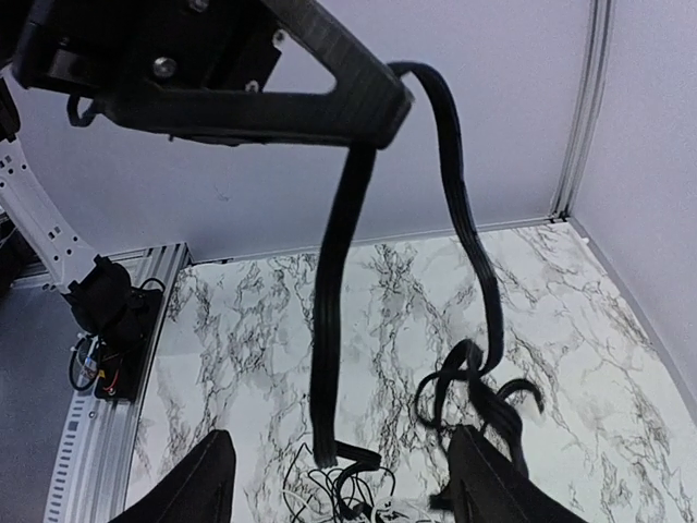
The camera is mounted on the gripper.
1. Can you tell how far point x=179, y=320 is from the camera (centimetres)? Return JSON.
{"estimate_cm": 52.1}
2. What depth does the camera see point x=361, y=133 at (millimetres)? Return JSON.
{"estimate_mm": 82}
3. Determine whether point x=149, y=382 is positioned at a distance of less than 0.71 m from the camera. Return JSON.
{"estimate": true}
